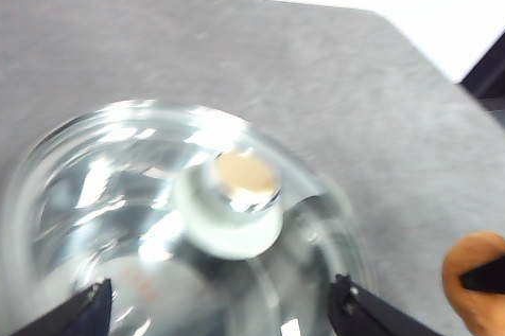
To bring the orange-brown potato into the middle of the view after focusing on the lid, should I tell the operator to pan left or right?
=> right
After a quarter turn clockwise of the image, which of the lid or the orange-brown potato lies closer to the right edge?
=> the lid
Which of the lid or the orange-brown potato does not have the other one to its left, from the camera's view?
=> the lid
